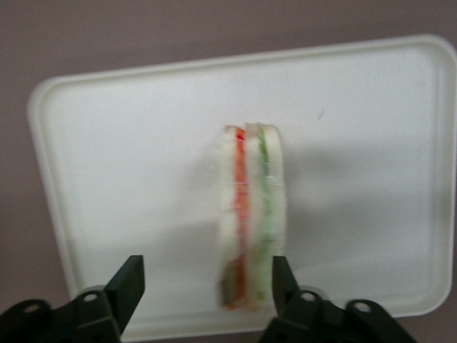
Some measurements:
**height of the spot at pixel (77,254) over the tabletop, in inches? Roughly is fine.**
0

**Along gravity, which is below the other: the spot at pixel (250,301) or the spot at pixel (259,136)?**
spot at pixel (259,136)

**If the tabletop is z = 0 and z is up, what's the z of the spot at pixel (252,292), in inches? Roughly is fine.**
2

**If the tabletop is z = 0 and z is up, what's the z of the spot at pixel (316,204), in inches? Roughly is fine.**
0

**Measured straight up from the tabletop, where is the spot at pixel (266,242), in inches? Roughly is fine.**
2

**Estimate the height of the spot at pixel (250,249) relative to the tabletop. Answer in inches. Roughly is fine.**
2

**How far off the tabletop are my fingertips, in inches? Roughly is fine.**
4

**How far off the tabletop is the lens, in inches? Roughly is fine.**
10

